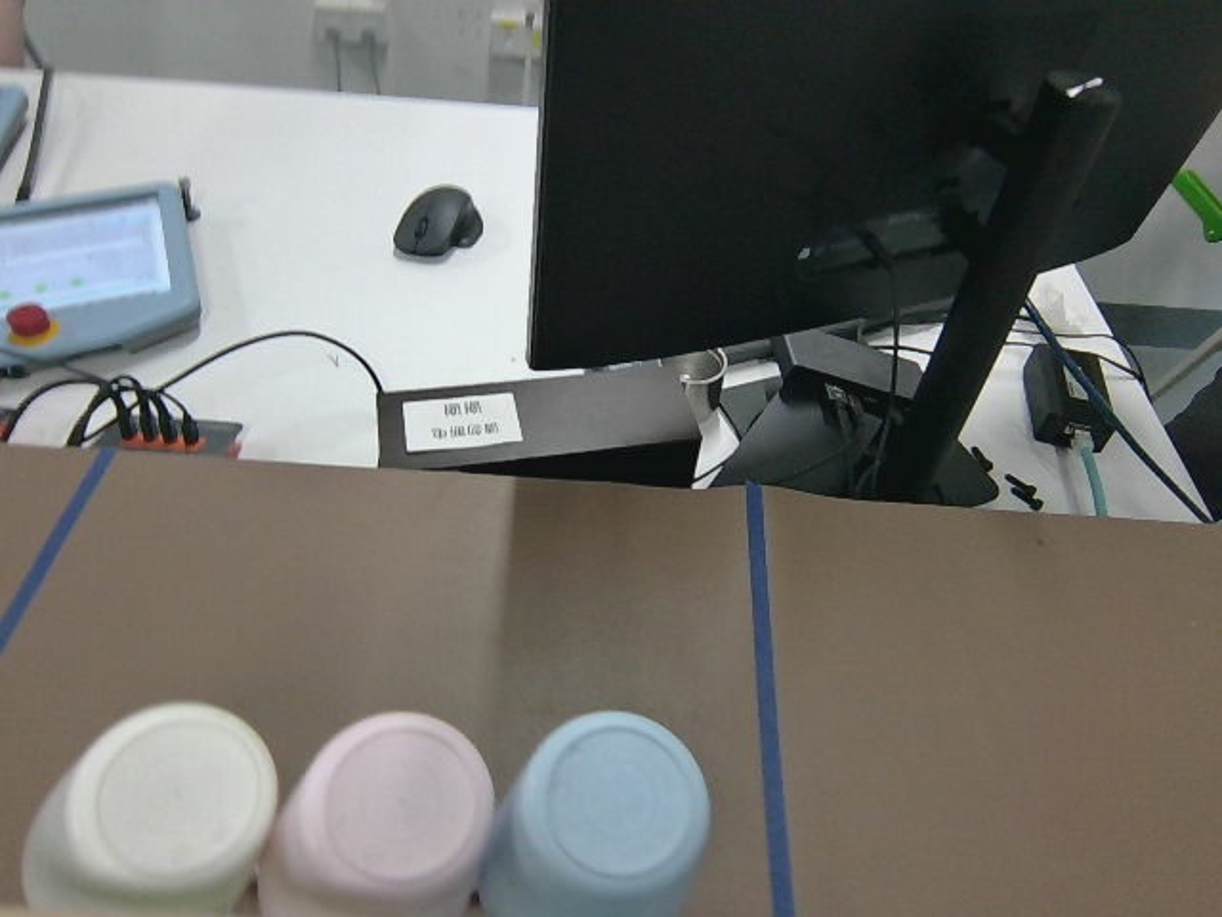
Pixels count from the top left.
- the blue cup seen at (600, 831) / the mouse seen at (443, 220) distance (meters): 0.711
- the mouse breadth (meters): 0.086
- the mouse-the blue cup closer to camera: blue cup
